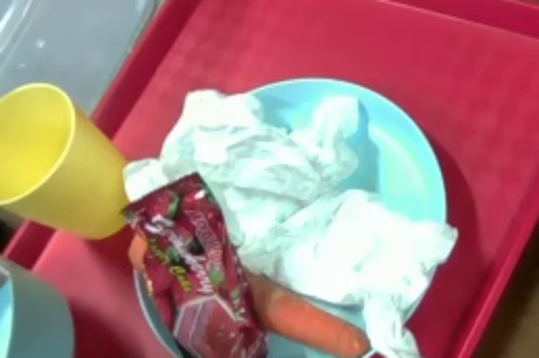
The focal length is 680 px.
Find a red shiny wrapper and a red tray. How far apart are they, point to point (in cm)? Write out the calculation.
Red shiny wrapper: at (196, 273), depth ≈ 35.3 cm
Red tray: at (279, 13), depth ≈ 45.7 cm
Difference across the image ≈ 17.4 cm
Depth difference = 45.7 - 35.3 = 10.4 cm
Total distance = √(difference across the image² + depth difference²) = √(17.4² + 10.4²) = 20.3 cm
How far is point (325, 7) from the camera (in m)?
0.45
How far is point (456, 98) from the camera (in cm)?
39.1
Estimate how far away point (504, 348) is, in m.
0.33
